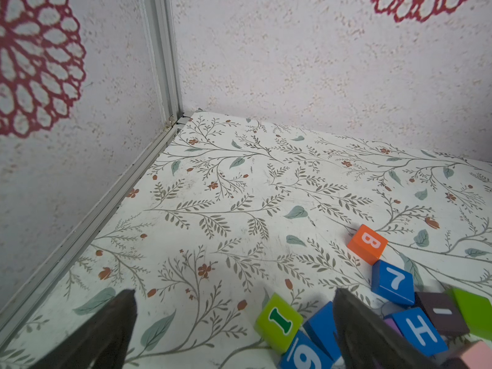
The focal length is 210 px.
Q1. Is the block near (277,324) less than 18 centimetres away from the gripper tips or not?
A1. Yep.

